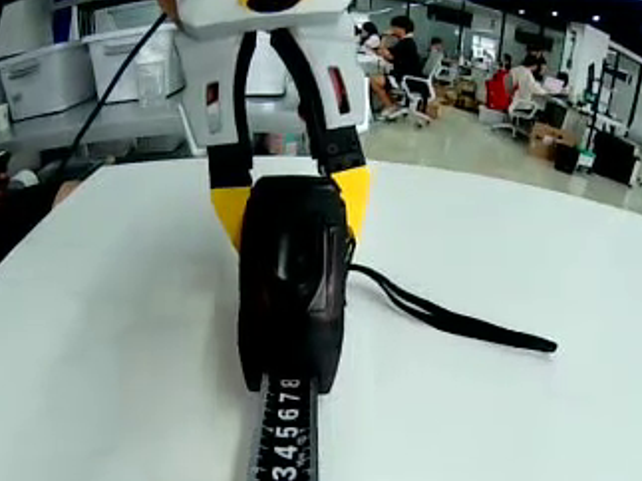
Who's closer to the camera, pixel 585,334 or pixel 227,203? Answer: Pixel 227,203
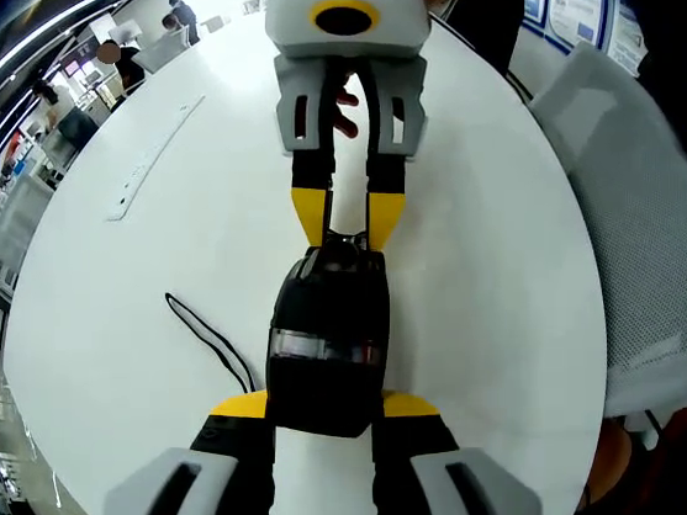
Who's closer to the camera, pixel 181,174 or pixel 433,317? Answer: Pixel 433,317
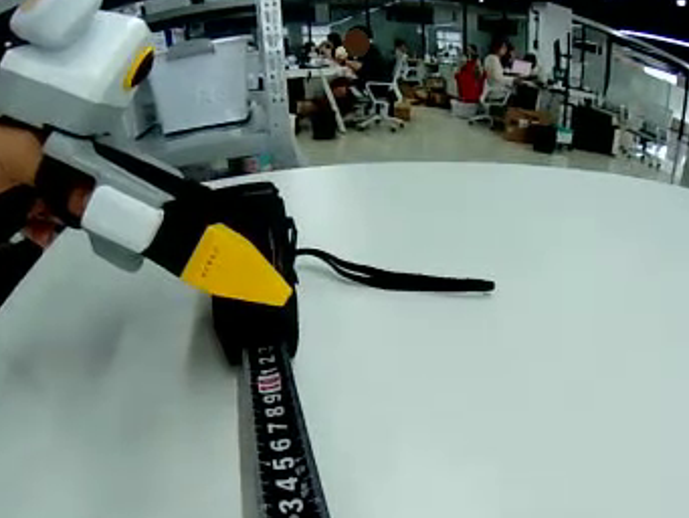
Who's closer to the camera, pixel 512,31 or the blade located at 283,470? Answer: The blade located at 283,470
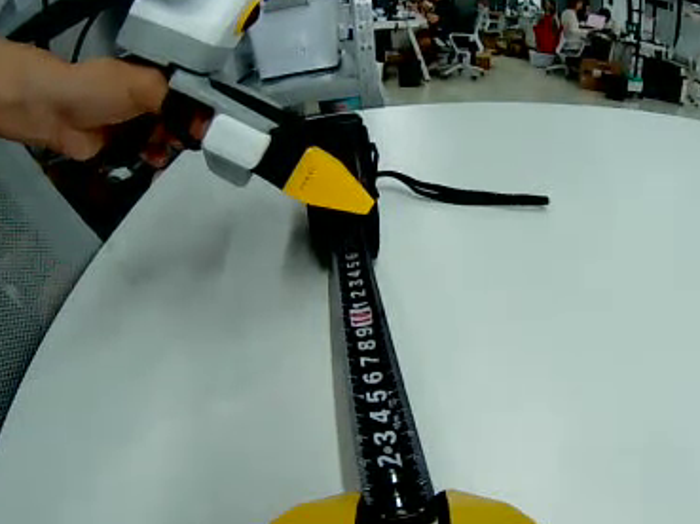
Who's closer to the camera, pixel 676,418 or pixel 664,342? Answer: Pixel 676,418
